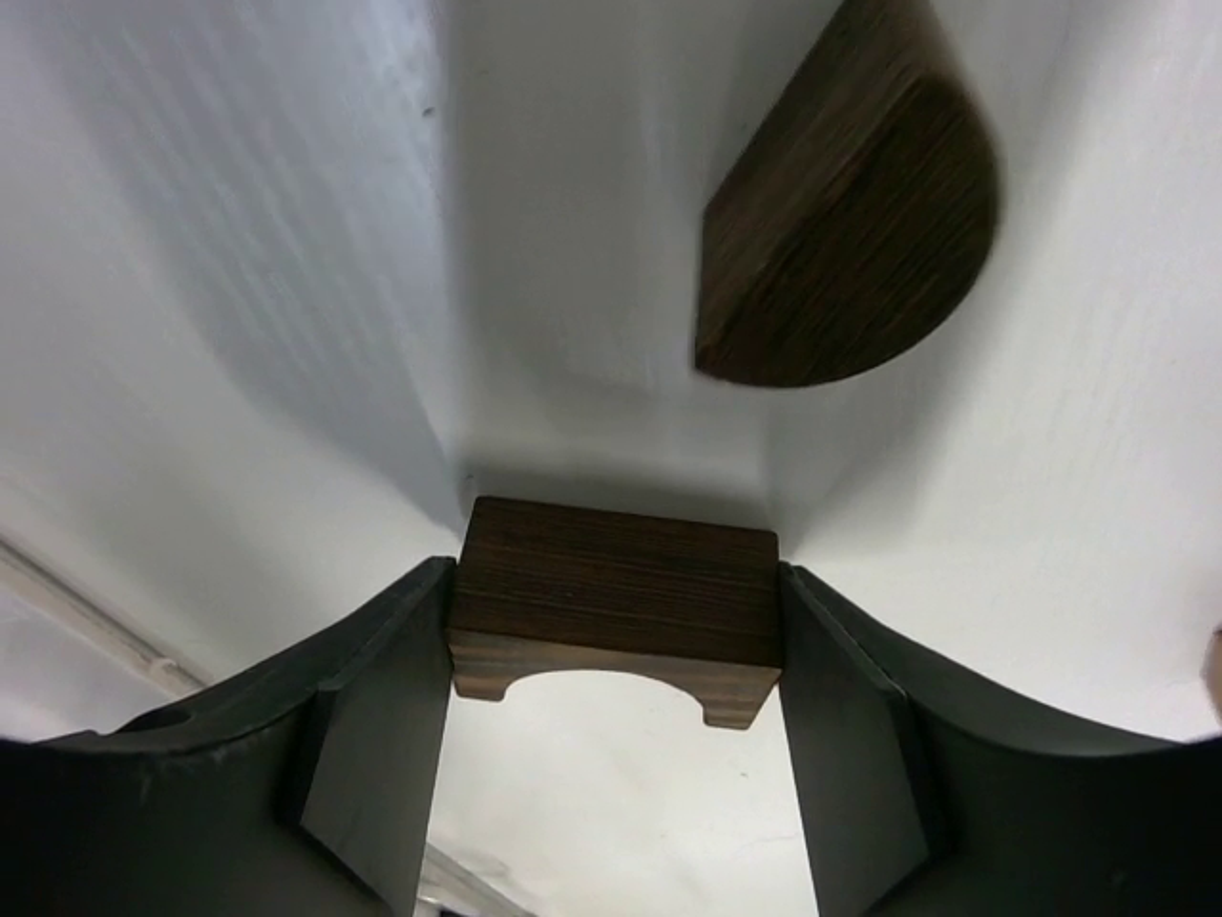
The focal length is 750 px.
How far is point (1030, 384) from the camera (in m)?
0.112
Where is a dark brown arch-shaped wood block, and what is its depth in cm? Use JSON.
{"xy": [615, 602], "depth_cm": 13.0}
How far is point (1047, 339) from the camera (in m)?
0.105
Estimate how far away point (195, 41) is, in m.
0.084
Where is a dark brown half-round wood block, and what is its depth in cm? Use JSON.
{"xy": [850, 211], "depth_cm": 6.3}
